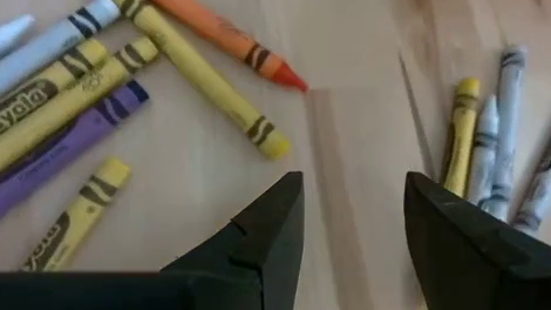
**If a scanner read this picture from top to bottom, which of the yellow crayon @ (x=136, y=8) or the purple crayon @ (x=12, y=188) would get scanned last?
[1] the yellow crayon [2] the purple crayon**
2

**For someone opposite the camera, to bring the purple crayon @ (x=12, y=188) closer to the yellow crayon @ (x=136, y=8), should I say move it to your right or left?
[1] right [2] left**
2

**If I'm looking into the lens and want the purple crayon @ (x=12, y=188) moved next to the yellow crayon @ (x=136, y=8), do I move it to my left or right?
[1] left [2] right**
1

